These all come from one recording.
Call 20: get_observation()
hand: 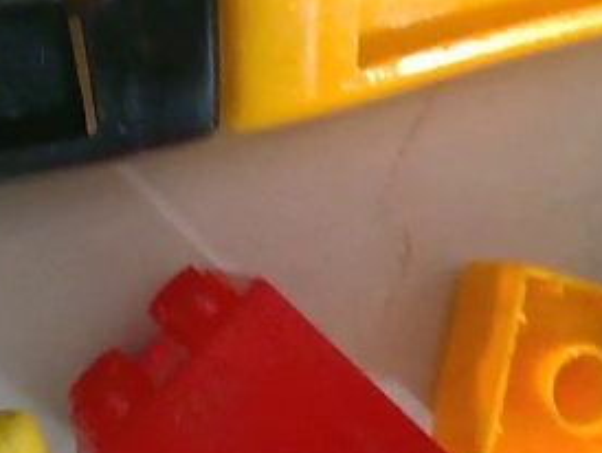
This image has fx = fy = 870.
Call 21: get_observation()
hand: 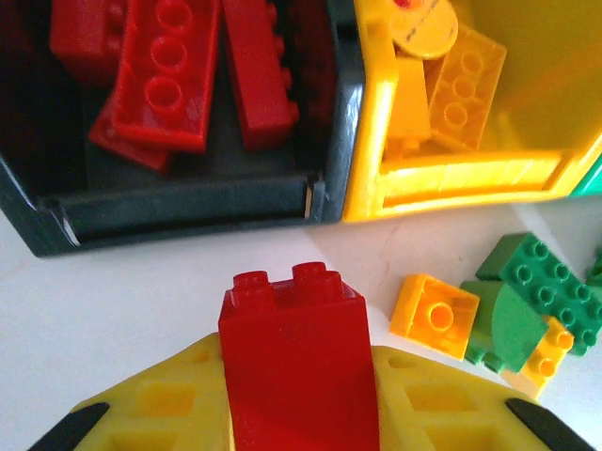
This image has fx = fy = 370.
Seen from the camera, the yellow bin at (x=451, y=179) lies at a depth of 16 cm.
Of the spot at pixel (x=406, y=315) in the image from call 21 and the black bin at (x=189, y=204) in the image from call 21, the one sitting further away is the spot at pixel (x=406, y=315) in the image from call 21.
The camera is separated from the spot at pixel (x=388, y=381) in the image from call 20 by 15 cm.
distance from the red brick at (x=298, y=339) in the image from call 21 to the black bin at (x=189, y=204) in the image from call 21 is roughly 8 cm
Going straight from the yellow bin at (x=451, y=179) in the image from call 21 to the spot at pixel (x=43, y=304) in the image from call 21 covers 19 cm.
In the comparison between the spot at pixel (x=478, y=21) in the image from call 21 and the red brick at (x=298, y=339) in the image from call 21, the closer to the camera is the red brick at (x=298, y=339) in the image from call 21.
